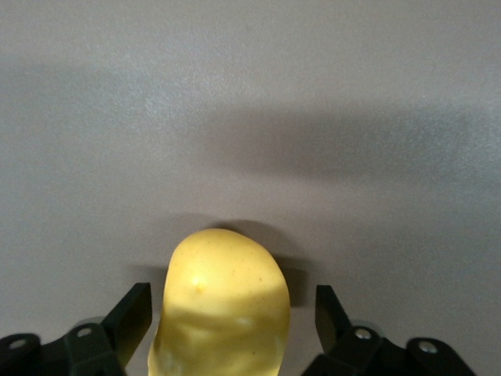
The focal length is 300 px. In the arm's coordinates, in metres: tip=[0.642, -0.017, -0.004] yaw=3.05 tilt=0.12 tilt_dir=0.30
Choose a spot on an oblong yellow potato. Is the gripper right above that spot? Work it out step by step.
Oblong yellow potato: at (223, 327)
Spot straight below the gripper: (233, 306)
Offset right in the image ≈ 0.005 m (as if seen from straight overhead; perspective puts the point's pixel left of the landing spot)
Offset up in the image ≈ 0.016 m (as if seen from straight overhead; perspective puts the point's pixel below the landing spot)
Image right, in the arm's axes = (cos(yaw), sin(yaw)) = (cos(3.05), sin(3.05)) = (-0.996, 0.091)
Image up, in the arm's axes = (-sin(yaw), cos(yaw)) = (-0.091, -0.996)
Move = offset right · image right + offset up · image up = 0.005 · (-0.996, 0.091) + 0.016 · (-0.091, -0.996) = (-0.006, -0.015) m
Goal = tip + move = (0.642, -0.017) + (-0.006, -0.015) = (0.636, -0.032) m
Length of the move = √((-0.006)² + (-0.015)²) = 0.016 m
Lined up (within 0.02 m)? 0.016 < 0.02, so yes
